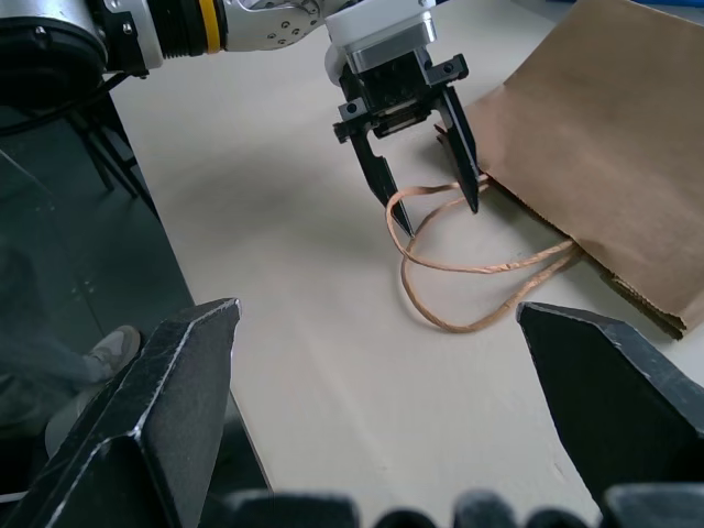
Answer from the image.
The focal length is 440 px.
From this vantage point, how far off is the spot at pixel <139, 127>?
[1] 8.5 centimetres
[2] 24.3 centimetres
[3] 14.4 centimetres
[4] 41.1 centimetres
4
Is the spot at pixel <454, 388> nearer the camera than the spot at pixel <194, 510>, or is it the reverse?
[1] the spot at pixel <454, 388>
[2] the spot at pixel <194, 510>
2
Depth of the spot at pixel <222, 288> from the viewer?
[1] 12.2 centimetres
[2] 18.5 centimetres
[3] 42.9 centimetres
[4] 28.2 centimetres
4
checking depth order, the spot at pixel <510, 265> or the spot at pixel <661, 359> nearer the camera?
[1] the spot at pixel <510, 265>
[2] the spot at pixel <661, 359>
2
